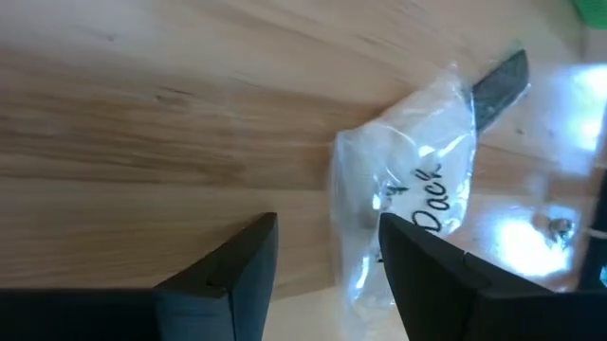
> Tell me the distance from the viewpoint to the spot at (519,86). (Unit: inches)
Roughly 8.4 in
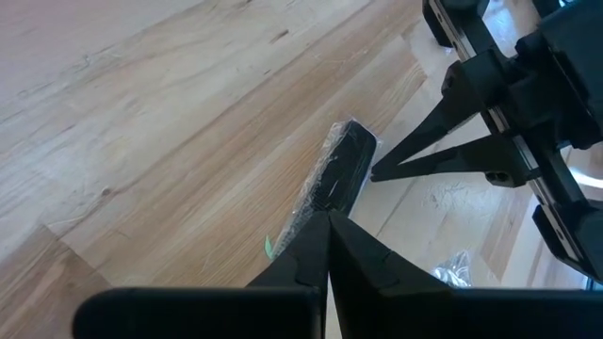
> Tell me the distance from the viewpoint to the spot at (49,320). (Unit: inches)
Roughly 4.5 in
